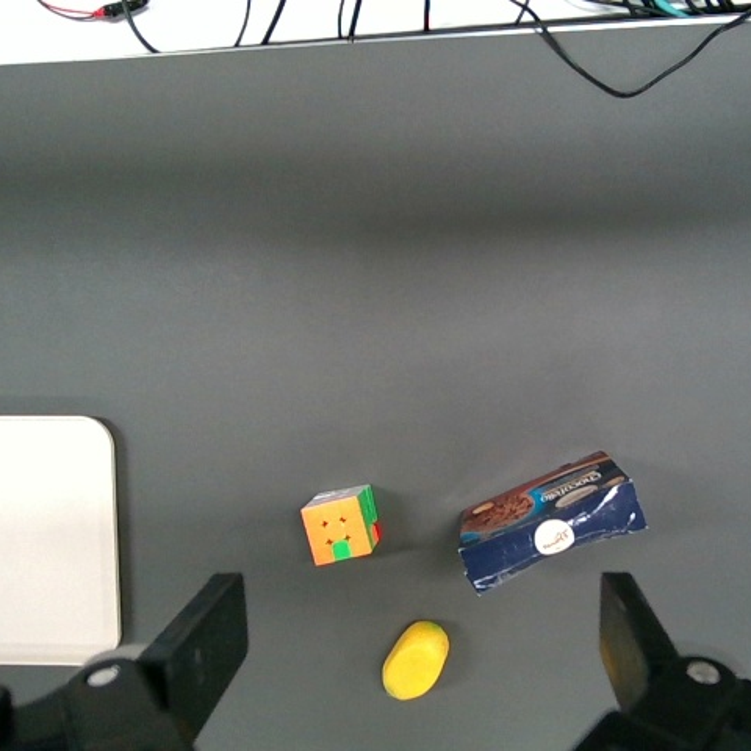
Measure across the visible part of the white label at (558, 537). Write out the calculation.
Actual span: about 3.1 cm
Edges: (534, 537), (573, 537)
Span in pixels = 573 - 534 = 39 px
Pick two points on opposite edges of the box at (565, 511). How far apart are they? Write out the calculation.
Actual span: about 15.9 cm
Edges: (460, 553), (633, 485)
Span in pixels = sqrt((633 - 460)^2 + (553 - 485)^2) = 186 px
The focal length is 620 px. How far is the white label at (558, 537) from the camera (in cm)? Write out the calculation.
Depth = focal length * actual span / span in pixels = 620 * 3.1 / 39 = 49.3 cm
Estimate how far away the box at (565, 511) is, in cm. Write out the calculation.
Depth = focal length * actual span / span in pixels = 620 * 15.9 / 186 = 53.0 cm
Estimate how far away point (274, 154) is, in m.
0.611
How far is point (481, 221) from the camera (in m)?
0.609
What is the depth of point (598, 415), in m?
0.613
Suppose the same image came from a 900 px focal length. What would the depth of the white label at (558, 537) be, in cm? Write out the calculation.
Depth = focal length * actual span / span in pixels = 900 * 3.1 / 39 = 71.5 cm
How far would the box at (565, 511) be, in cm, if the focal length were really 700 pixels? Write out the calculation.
Depth = focal length * actual span / span in pixels = 700 * 15.9 / 186 = 59.8 cm
